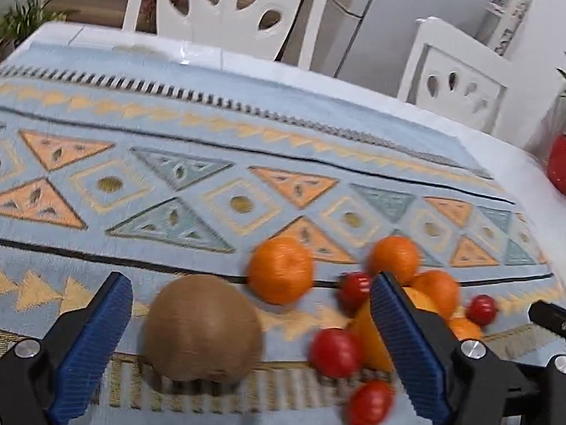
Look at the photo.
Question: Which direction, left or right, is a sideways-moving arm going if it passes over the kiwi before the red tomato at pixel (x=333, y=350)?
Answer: right

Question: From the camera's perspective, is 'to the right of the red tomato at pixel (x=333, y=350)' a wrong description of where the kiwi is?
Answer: yes

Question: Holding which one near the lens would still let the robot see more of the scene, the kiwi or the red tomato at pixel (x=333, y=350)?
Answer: the red tomato

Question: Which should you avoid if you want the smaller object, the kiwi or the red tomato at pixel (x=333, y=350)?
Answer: the kiwi

